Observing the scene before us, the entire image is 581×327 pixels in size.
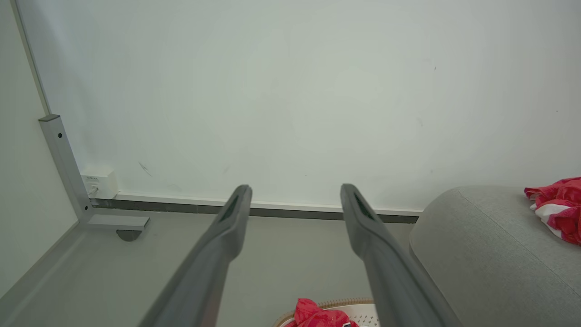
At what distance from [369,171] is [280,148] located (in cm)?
33.5

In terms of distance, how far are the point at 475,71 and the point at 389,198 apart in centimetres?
49.9

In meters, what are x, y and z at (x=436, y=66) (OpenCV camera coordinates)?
(0.432, -0.319, 0.640)

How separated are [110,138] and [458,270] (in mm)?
1020

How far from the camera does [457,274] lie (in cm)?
50.8

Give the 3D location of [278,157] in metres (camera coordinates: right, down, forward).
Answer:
(-0.045, -0.053, 0.745)

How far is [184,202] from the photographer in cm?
78.2

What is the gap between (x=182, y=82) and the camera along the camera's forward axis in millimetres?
606

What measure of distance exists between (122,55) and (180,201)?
0.469 m

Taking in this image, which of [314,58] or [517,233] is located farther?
[314,58]

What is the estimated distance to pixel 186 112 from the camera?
0.646 m

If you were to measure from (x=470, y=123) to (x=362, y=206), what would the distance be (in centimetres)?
89.6

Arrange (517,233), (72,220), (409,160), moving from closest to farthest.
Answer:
(517,233)
(72,220)
(409,160)

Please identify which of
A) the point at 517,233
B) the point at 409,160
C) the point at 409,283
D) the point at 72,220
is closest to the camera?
the point at 409,283

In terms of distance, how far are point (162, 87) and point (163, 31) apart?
0.142 m

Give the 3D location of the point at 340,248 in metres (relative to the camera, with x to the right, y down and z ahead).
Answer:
(0.172, 0.265, 0.775)

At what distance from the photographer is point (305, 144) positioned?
729mm

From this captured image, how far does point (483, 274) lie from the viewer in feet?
1.471

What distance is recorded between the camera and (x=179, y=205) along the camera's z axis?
79.1 cm

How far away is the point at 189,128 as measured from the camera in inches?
26.35

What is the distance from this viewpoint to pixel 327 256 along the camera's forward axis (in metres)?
0.735

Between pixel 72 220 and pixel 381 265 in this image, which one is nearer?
pixel 381 265

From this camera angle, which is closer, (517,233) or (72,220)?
(517,233)
